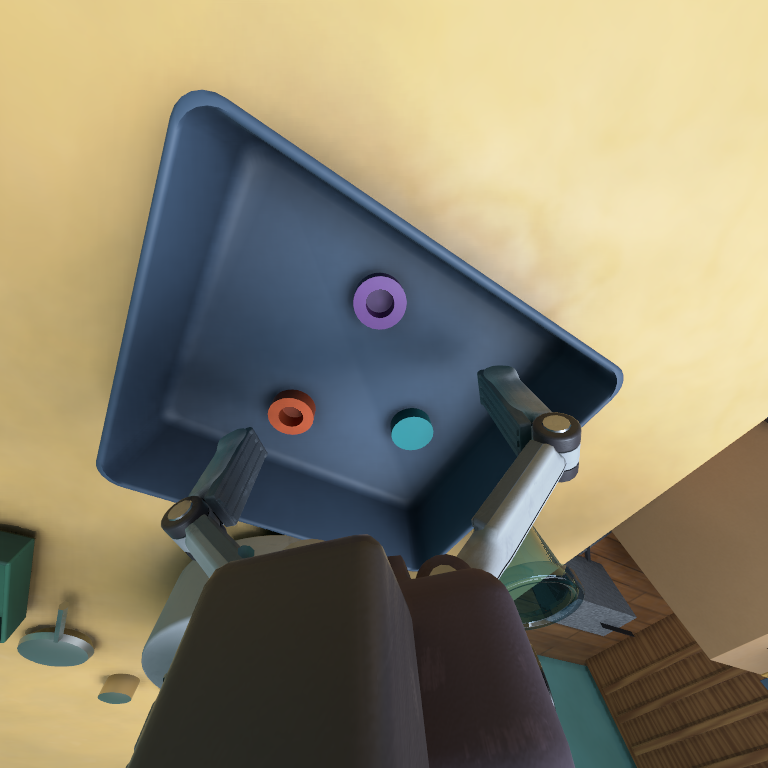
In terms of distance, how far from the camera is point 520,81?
0.361ft

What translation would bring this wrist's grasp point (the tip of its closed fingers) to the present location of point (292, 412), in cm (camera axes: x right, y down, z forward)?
(-4.0, 0.3, 3.3)

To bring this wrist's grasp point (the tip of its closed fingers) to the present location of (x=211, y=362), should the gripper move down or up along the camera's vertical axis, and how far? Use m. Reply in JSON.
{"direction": "up", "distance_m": 0.022}

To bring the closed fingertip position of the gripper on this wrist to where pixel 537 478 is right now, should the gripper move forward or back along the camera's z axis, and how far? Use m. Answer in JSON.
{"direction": "back", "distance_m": 0.054}

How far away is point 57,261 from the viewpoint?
130 mm

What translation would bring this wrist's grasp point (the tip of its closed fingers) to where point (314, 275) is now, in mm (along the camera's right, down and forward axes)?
(-22, -57, 2)

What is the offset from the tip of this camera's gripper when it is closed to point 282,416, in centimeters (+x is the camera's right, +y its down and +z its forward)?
(-4.4, 0.5, 2.9)

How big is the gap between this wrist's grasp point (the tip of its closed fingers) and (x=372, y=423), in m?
0.042

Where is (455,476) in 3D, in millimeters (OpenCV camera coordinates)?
(41, 53, 178)

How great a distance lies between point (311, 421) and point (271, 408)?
2.0cm

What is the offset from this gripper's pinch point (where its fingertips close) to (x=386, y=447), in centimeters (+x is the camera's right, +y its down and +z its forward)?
(0.9, 2.4, 5.0)

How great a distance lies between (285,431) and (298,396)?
0.021 metres

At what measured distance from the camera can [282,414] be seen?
0.522 ft

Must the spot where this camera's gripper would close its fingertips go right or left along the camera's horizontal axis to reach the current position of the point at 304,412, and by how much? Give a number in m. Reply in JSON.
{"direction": "left", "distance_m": 0.032}

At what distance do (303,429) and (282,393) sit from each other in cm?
2.1

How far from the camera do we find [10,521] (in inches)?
7.93

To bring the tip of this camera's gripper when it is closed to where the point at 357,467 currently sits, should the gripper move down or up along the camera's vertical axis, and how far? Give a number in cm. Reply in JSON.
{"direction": "down", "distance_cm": 3.8}

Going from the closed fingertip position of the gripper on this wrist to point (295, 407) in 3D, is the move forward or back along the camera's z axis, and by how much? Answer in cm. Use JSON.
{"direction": "forward", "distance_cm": 2.2}

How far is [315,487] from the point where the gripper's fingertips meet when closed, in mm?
73

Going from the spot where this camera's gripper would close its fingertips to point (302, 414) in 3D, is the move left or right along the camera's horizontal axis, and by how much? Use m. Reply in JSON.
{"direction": "left", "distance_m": 0.033}
